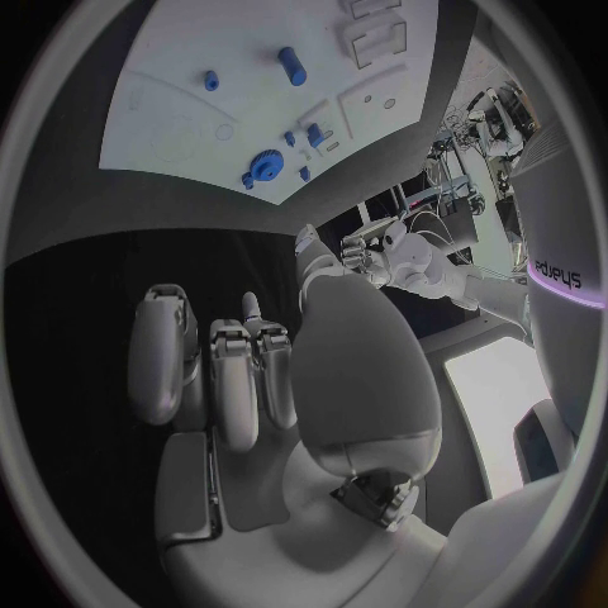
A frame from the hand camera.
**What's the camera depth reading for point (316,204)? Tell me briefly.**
Around 52.8 cm.

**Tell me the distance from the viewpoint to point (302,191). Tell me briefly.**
I'd say 41.5 cm.

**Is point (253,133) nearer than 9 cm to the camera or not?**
nope

